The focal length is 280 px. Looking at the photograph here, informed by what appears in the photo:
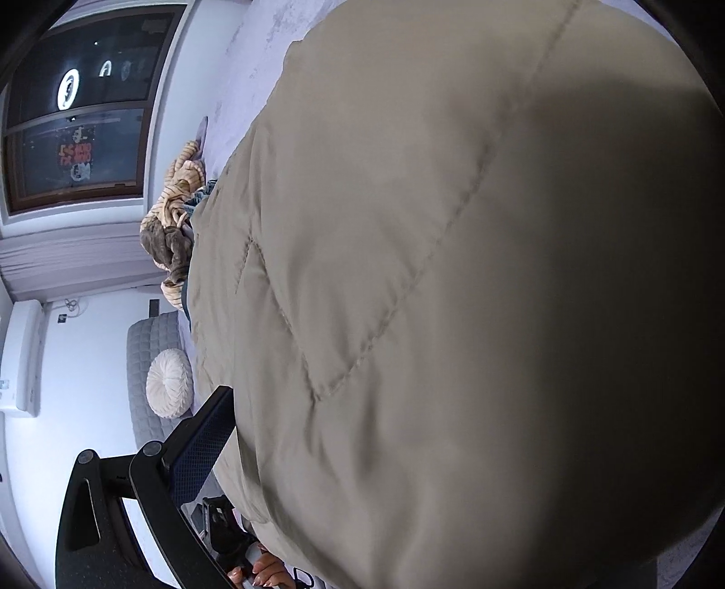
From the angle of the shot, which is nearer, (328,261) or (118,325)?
(328,261)

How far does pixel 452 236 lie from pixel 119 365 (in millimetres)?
2174

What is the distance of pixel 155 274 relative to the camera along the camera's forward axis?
73.07 inches

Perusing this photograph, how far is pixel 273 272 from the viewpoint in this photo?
67mm

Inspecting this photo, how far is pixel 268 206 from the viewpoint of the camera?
7.1cm

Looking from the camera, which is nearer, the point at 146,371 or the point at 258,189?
the point at 258,189

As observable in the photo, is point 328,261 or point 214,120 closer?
point 328,261

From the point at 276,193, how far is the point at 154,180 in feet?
6.48

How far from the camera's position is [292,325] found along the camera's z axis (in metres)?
0.06

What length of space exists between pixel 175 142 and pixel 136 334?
50.12 inches

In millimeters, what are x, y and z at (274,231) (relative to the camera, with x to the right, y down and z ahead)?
(-20, -20, 68)

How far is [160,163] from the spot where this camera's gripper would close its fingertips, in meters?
1.91

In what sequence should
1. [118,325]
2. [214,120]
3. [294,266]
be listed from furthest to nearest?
[118,325] → [214,120] → [294,266]

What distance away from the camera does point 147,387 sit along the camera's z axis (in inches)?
46.51

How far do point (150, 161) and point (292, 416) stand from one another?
1.96 m

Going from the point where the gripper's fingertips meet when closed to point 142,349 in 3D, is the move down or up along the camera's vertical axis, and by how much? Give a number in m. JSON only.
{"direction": "down", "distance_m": 0.231}

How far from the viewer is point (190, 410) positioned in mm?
1245

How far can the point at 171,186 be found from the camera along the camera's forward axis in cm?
74.1

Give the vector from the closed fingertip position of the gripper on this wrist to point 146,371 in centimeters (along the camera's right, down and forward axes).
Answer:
(-124.1, 34.5, 115.9)

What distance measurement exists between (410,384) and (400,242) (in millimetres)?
21

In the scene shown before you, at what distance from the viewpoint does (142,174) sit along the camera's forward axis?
1330 millimetres

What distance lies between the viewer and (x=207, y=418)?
8.6cm

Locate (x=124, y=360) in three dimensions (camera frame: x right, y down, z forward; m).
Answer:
(-1.622, 0.374, 1.441)

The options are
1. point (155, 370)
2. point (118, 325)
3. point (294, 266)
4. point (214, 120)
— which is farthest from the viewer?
point (118, 325)

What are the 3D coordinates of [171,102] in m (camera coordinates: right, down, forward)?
(-1.034, -1.170, 0.990)

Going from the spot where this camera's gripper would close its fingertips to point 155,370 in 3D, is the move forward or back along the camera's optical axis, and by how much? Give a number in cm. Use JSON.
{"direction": "forward", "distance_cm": 108.5}
